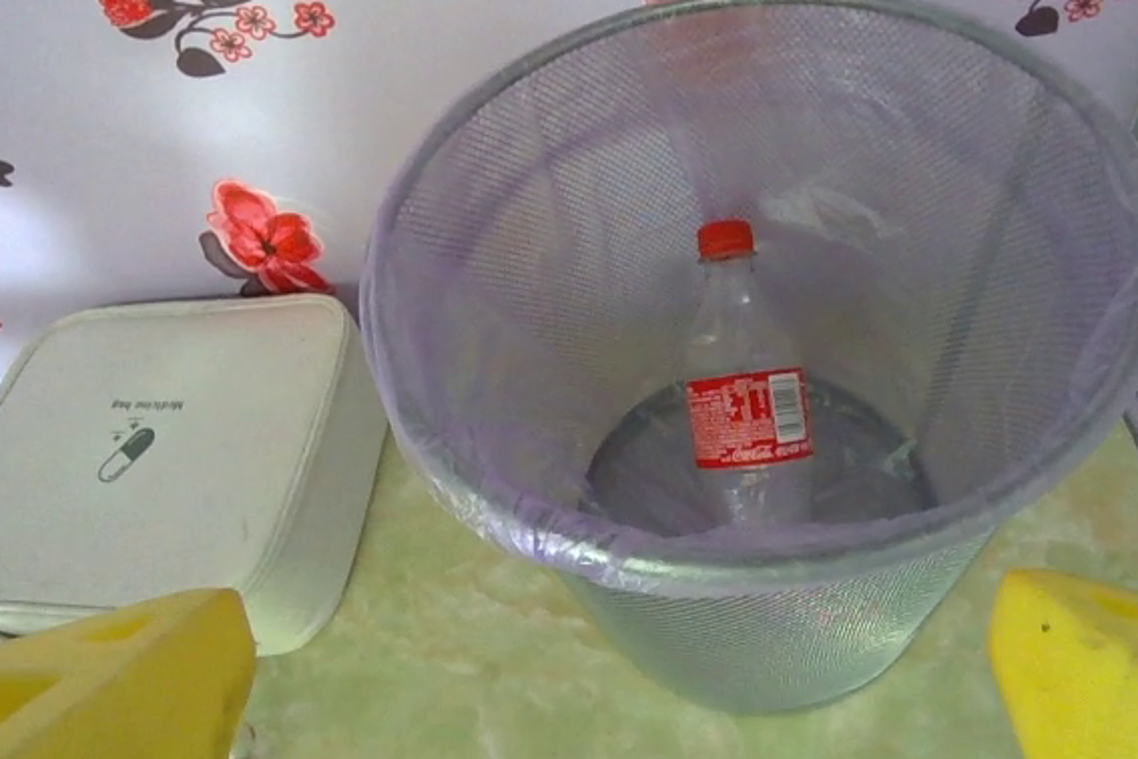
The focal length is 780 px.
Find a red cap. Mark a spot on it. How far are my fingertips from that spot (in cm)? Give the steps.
Where the fingertips would meet: pixel (618, 616), depth ≈ 9.3 cm
Red cap: pixel (721, 239), depth ≈ 41.9 cm
Forward = object depth − fingertip depth = 41.9 − 9.3 = 32.6 cm
Right of the fingertips ≈ 6.1 cm
Down from the fingertips ≈ -7.4 cm
Distance = √(forward² + right² + down²) = √(32.6² + 6.1² + (-7.4)²) = 34.0 cm
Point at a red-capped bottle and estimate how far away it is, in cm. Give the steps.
Pixel: (747, 380)
Edges: (686, 379), (802, 367)
Size in the image = √((802 − 686)² + (379 − 367)²) = 117 px
Real size ≈ 5.9 cm
Distance from the camera = focal length × real size ÷ size in the image = 780 × 5.9 ÷ 117 = 39.3 cm
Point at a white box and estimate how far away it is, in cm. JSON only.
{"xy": [163, 448], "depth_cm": 48.4}
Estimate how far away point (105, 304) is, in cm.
59.7
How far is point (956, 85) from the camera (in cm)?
31.1
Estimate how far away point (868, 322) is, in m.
0.442
